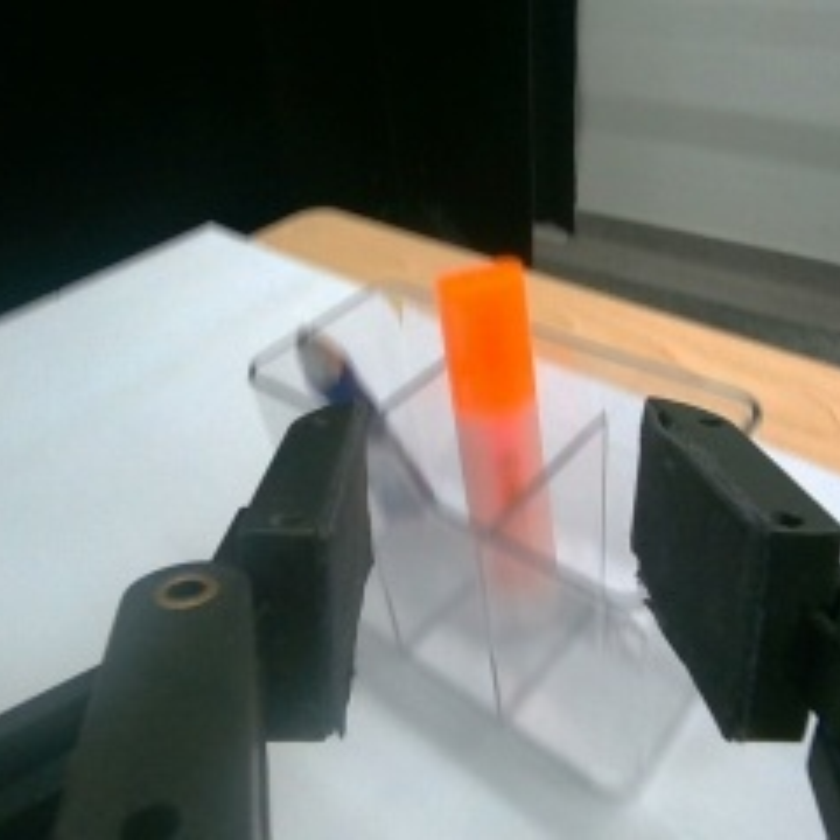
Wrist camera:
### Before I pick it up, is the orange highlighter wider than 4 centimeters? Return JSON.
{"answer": false}

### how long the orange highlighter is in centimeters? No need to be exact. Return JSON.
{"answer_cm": 9}

